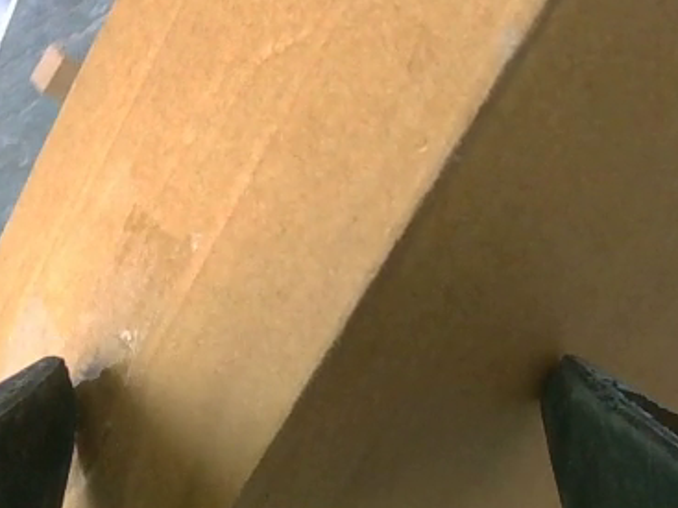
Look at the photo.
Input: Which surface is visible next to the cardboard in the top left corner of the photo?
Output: A grey surface is next to the cardboard in the top left corner.
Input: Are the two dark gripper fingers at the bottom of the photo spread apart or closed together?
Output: Spread apart
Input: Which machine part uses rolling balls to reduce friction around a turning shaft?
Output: A ball bearing
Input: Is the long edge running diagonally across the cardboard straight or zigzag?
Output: Fairly straight
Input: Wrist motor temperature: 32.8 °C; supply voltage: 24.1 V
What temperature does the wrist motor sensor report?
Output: The wrist motor temperature is 32.8 °C.
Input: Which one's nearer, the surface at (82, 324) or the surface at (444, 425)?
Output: The surface at (444, 425).
